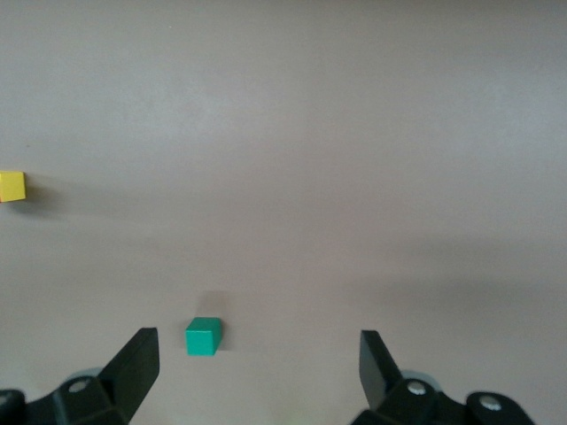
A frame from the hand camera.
**From the camera's angle, does the yellow cube at (12, 185) head right if it's pushed away from the blue block at (204, 332)?**
no

**If the yellow cube at (12, 185) were packed so it is in the same image column as the blue block at (204, 332), would that mean pushing it right?**
yes

**Which of the blue block at (204, 332) or the yellow cube at (12, 185) would a wiper moving downward from the image's top border reach sooner?**
the yellow cube

